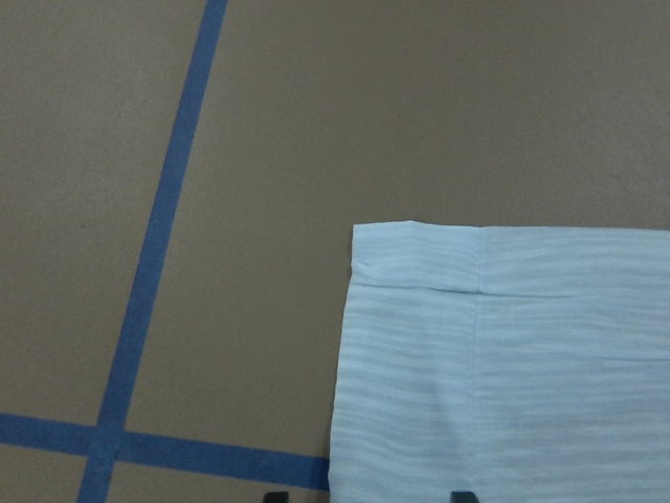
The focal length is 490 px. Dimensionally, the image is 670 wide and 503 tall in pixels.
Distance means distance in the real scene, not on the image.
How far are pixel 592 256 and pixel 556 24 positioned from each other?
112 millimetres

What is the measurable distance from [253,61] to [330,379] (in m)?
0.14

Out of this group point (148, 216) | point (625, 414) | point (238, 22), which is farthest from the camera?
point (238, 22)

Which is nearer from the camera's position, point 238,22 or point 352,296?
point 352,296

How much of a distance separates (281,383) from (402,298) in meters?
0.05

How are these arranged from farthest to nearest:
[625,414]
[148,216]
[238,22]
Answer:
1. [238,22]
2. [148,216]
3. [625,414]

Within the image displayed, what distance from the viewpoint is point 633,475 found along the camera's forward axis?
0.515 ft

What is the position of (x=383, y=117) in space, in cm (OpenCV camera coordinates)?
(2.0, -5.8, 20.7)

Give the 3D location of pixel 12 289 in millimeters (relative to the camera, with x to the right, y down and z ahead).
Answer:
(-125, 14, 188)

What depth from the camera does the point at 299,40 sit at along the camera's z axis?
8.75 inches

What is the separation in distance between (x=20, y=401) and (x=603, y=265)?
0.717 feet

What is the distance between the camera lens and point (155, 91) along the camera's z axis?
0.707 feet

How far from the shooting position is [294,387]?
0.17 m

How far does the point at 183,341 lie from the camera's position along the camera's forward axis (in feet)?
0.59

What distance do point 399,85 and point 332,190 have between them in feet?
0.19

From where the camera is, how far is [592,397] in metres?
0.17

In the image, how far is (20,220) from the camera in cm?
19.7

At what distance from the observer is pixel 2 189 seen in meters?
0.20

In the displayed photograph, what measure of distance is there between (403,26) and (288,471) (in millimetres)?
192

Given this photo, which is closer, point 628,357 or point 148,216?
point 628,357

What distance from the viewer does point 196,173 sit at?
0.20 m

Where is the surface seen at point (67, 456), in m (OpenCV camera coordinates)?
(-0.092, 0.070, 0.167)

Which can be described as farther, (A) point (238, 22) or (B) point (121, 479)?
(A) point (238, 22)
